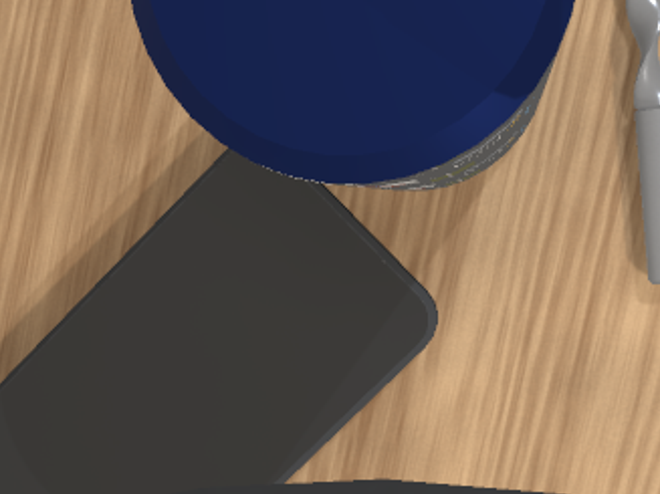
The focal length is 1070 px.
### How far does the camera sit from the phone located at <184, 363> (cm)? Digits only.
27.7

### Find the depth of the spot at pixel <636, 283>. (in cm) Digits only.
26.6

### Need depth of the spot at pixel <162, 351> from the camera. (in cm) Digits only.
27.7

